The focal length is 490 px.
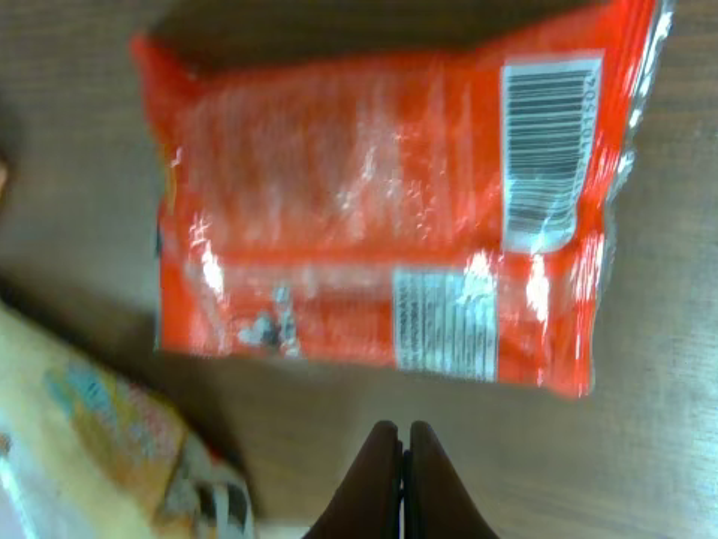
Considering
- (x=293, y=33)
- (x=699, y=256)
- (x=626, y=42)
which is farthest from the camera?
(x=293, y=33)

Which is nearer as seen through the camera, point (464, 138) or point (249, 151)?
point (464, 138)

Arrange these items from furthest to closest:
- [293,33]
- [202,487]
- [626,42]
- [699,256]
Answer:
1. [202,487]
2. [293,33]
3. [699,256]
4. [626,42]

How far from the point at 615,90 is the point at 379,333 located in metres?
0.089

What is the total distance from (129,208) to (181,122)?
72mm

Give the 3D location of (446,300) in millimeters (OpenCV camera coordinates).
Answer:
(25, 9, 134)

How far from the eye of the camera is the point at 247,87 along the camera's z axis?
14.1 centimetres

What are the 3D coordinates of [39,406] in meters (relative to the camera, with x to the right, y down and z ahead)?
(-0.148, 0.064, 0.238)

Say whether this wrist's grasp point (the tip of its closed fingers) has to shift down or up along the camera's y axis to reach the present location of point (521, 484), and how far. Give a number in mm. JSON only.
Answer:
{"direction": "down", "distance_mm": 51}

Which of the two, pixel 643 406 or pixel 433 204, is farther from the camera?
pixel 643 406

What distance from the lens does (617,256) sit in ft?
0.441

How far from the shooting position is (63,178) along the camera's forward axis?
0.217m

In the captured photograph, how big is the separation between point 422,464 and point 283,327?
0.095 metres

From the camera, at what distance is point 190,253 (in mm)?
164

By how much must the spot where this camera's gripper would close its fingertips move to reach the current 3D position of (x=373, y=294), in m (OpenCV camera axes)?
(-0.003, -0.027, 0.048)

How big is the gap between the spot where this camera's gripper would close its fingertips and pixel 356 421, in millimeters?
119

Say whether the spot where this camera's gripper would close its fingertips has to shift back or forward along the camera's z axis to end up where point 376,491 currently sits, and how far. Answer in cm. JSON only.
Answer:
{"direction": "back", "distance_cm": 2.9}

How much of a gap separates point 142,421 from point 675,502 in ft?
0.760

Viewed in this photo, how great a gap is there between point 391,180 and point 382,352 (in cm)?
5.4

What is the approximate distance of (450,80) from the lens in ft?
0.368

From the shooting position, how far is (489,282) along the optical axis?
12.8 cm

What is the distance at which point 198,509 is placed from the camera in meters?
0.235

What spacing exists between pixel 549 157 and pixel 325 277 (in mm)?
71

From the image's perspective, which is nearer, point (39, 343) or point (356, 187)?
point (356, 187)

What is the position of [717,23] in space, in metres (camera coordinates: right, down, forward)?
(0.082, -0.056, 0.103)

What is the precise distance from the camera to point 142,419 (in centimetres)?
24.5

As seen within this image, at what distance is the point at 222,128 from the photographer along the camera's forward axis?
0.471 ft
